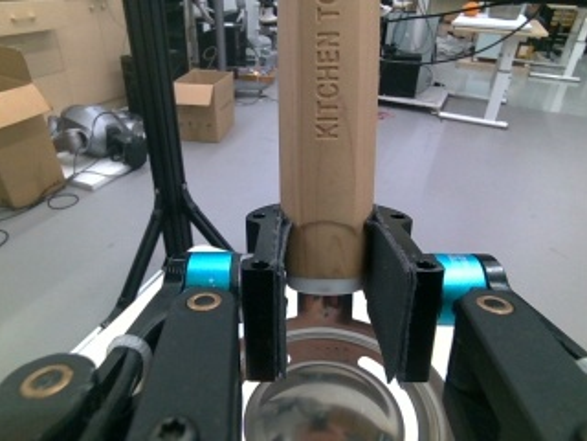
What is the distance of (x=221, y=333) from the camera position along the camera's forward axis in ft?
0.202

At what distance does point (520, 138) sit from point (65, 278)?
2.878 meters

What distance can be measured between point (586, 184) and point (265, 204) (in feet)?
5.882

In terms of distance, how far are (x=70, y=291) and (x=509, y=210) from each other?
195.9 cm

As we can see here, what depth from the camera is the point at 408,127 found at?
9.553ft

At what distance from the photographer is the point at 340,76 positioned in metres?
0.091

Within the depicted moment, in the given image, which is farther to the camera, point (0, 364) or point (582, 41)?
point (582, 41)

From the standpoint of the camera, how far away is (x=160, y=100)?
1.137 meters

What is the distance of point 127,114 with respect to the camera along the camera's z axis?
2.463 metres

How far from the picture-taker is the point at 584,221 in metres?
1.903

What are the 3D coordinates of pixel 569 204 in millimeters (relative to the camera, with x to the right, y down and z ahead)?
(1401, -79, 2034)

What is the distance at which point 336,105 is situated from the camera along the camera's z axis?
9.2 centimetres

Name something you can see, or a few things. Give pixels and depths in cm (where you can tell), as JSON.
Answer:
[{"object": "shiny bowl", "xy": [323, 405]}, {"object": "handle", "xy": [329, 111], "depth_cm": 9.3}]

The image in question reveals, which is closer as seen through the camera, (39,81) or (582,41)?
(39,81)

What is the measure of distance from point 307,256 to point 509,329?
5.0 cm

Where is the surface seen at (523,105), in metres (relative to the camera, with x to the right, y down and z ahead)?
(1.998, -0.997, 3.474)

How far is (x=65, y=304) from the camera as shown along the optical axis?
1339mm

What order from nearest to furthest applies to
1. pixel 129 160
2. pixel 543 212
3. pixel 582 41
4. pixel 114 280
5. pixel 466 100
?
pixel 114 280, pixel 543 212, pixel 129 160, pixel 466 100, pixel 582 41
